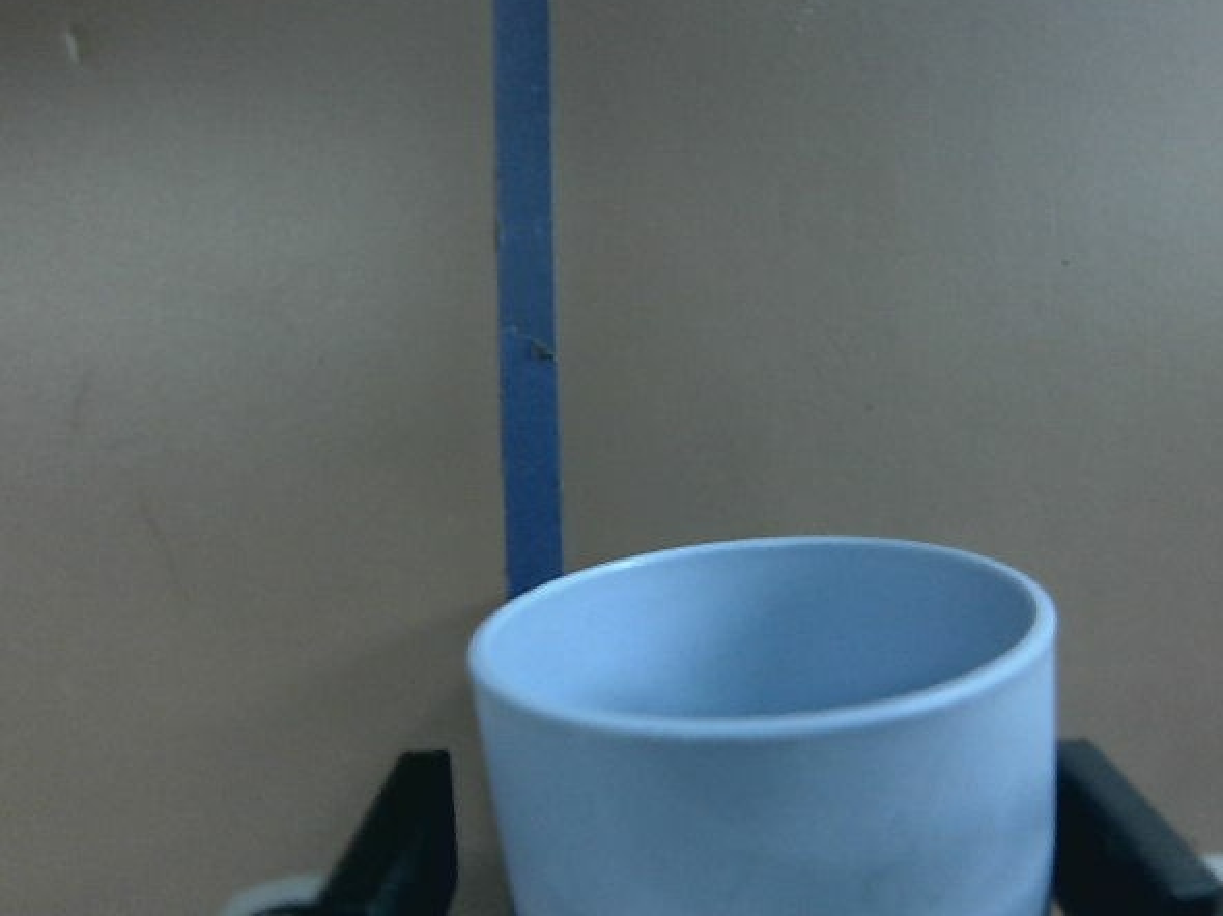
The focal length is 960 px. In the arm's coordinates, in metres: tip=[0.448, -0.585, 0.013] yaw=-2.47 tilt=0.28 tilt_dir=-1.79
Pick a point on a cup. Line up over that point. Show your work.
Cup: at (794, 724)
Going straight down, the gripper lands at: (739, 768)
Error right in the image ~ -0.004 m
Error up in the image ~ 0.017 m
Image right, in the arm's axes = (cos(yaw), sin(yaw)) = (cos(-2.47), sin(-2.47)) = (-0.783, -0.622)
Image up, in the arm's axes = (-sin(yaw), cos(yaw)) = (0.622, -0.783)
Move = error right * image right + error up * image up = -0.004 * (-0.783, -0.622) + 0.017 * (0.622, -0.783) = (0.014, -0.011) m
Goal = tip + move = (0.448, -0.585) + (0.014, -0.011) = (0.462, -0.596) m
Distance to move = sqrt(0.014**2 + (-0.011)**2) = 0.018 m
Lined up already (within 0.02 m)? 0.018 < 0.02, so yes
